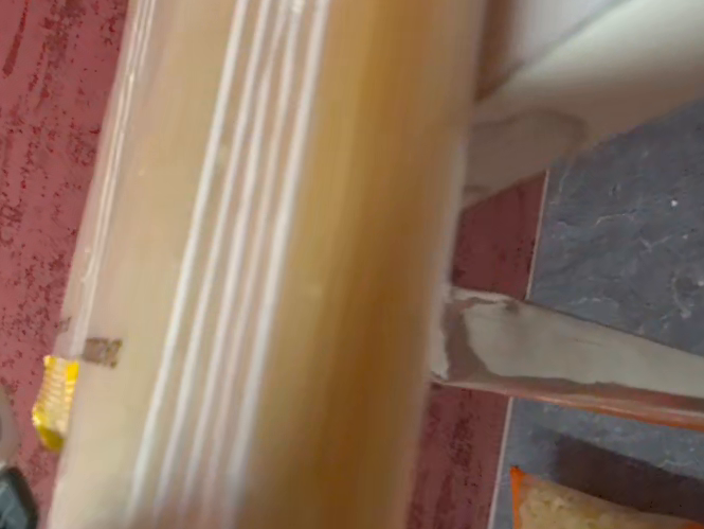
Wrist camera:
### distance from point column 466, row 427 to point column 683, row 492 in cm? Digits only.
21.7

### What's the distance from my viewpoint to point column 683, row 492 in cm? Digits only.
47.4

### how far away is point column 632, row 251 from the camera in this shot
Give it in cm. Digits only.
54.5

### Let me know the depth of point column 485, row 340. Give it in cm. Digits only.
27.7

